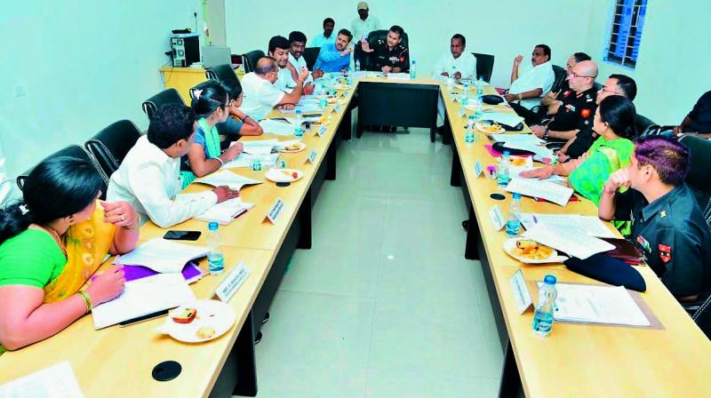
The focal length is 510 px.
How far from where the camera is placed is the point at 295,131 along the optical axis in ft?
11.2

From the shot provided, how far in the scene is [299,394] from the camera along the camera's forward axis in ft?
6.77

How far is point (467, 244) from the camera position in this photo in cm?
313

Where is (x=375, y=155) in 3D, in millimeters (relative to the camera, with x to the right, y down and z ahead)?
(204, -449, 5160)

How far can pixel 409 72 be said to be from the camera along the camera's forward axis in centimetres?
627

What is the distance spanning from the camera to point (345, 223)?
3.62 meters

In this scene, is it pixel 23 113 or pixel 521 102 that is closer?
pixel 23 113

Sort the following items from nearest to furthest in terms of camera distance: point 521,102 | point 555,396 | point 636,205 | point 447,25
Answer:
point 555,396, point 636,205, point 521,102, point 447,25

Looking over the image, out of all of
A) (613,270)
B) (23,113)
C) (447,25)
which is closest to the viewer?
(613,270)

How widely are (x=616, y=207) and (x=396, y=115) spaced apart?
3.66 m

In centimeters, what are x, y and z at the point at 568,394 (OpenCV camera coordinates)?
(53, 48, 125)

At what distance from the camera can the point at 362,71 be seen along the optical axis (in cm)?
600

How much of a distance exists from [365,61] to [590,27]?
3446 mm

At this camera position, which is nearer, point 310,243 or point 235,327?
point 235,327

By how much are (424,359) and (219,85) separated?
188 centimetres

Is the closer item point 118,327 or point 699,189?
point 118,327

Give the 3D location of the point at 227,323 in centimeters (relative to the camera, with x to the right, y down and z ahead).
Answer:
(-37, 36, 146)

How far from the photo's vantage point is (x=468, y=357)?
2299 millimetres

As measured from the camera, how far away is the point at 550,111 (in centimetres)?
477

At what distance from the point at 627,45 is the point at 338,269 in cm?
515

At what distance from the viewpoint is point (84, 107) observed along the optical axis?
4.64m

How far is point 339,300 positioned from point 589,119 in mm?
2240

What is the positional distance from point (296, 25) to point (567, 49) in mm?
4082
